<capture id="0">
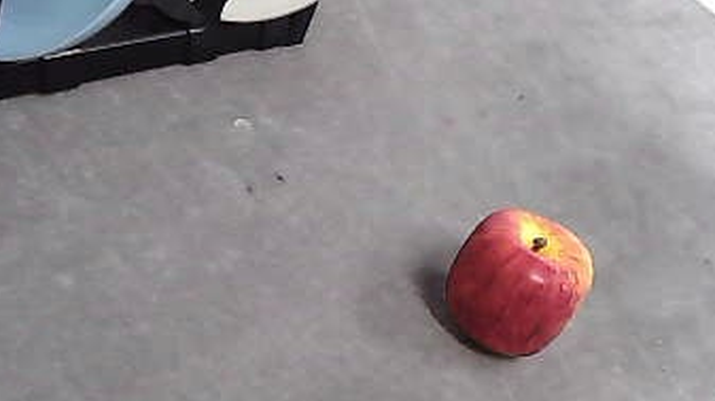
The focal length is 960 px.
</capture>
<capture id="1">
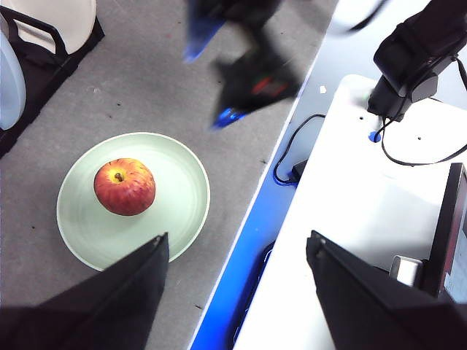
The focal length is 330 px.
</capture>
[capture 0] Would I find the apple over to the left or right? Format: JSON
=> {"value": "right"}
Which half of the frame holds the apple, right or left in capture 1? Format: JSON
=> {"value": "left"}
